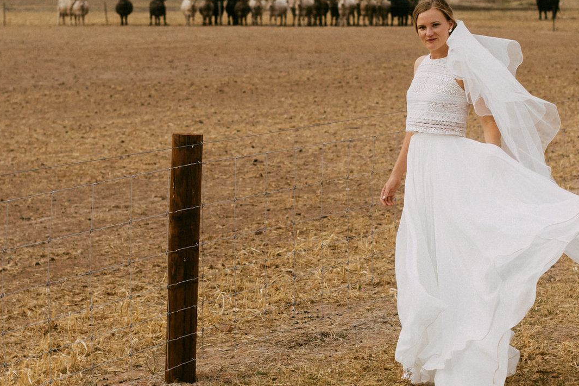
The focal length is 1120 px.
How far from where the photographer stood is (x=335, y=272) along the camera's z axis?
26.0 ft

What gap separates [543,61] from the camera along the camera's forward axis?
25508mm

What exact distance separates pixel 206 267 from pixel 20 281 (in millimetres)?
1314

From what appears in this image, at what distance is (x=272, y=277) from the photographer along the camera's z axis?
7.83m

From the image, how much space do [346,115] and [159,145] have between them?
355 cm

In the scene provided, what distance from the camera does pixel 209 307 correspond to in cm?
712

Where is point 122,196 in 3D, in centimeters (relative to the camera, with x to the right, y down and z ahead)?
(-157, 3, 1055)

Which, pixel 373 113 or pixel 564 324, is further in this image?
pixel 373 113

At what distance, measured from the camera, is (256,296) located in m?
7.36

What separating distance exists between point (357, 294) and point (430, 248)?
2.05 m

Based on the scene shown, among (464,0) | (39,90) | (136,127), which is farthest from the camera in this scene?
(464,0)

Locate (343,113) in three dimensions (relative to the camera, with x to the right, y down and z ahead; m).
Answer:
(0.79, -1.16, 16.30)

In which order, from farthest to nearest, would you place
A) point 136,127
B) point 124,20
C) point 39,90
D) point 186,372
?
1. point 124,20
2. point 39,90
3. point 136,127
4. point 186,372

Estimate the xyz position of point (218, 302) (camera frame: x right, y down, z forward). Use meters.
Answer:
(-0.46, 0.70, 7.23)

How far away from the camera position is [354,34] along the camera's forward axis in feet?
120

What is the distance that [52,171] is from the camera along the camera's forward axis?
39.0ft

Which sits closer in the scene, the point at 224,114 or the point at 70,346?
the point at 70,346

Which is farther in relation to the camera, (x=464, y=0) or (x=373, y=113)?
(x=464, y=0)

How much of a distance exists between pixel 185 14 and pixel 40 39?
605 inches

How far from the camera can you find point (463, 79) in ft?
17.7

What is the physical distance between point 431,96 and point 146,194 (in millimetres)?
5712

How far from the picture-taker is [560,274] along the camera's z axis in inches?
308

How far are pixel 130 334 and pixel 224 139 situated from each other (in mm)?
7347
